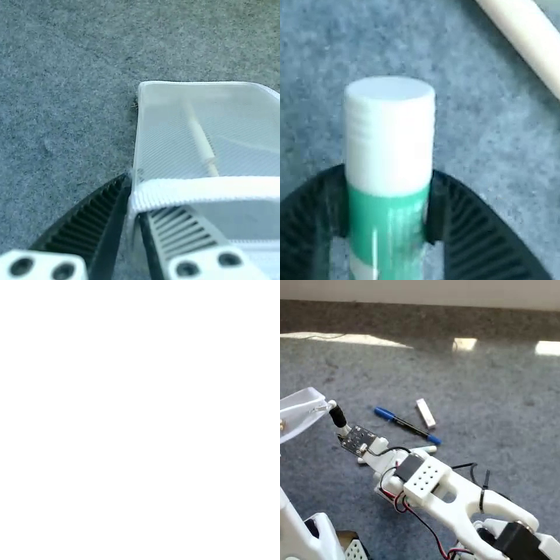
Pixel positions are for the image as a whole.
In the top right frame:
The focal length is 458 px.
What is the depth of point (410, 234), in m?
0.114
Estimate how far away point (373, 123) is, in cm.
10.4
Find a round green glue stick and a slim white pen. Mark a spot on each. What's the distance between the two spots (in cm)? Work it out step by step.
Round green glue stick: at (389, 118), depth ≈ 10.3 cm
Slim white pen: at (551, 67), depth ≈ 13.1 cm
Offset in the image plane ≈ 4.7 cm
Depth offset = 13.1 − 10.3 = 2.8 cm
Total distance = √(offset in the image plane² + depth offset²) = √(4.7² + 2.8²) = 5.5 cm
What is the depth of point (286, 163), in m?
0.145
